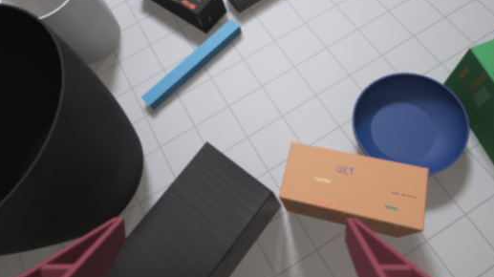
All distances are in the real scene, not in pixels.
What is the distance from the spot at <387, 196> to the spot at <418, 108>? 141 mm.
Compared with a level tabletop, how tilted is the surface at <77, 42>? 87 deg.
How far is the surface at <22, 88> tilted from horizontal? 80 deg.
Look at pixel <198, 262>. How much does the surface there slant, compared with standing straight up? 90 deg.
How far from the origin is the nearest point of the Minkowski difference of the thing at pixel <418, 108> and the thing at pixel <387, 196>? 6 mm.
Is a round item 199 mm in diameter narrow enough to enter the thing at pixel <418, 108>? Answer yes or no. No.
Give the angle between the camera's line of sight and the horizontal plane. 69 deg.
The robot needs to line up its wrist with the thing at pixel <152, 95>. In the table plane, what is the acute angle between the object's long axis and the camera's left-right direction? 43 deg.
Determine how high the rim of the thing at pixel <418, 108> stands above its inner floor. 26 mm.
